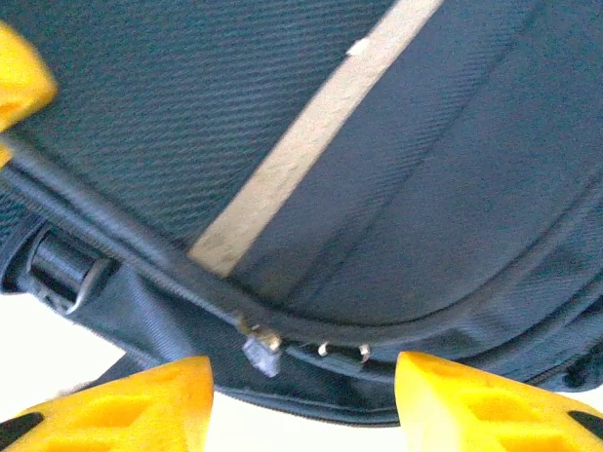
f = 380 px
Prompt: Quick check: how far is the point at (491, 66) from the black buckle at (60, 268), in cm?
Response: Around 17.5 cm, point to point.

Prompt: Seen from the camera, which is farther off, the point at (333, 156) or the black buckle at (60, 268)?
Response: The black buckle at (60, 268) is further.

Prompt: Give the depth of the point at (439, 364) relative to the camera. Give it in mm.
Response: I'd say 83 mm.

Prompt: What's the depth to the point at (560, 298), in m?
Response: Roughly 0.121 m.

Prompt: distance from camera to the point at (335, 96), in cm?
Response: 9.7 cm or so.

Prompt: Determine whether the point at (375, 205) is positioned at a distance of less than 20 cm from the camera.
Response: yes

